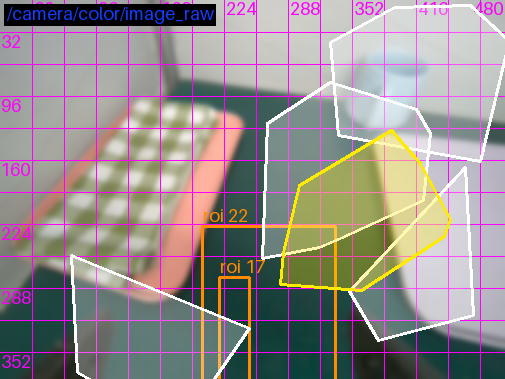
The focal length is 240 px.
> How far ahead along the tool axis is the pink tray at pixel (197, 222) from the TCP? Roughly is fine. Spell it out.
eighteen centimetres
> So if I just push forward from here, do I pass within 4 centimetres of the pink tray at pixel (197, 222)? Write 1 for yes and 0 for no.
0
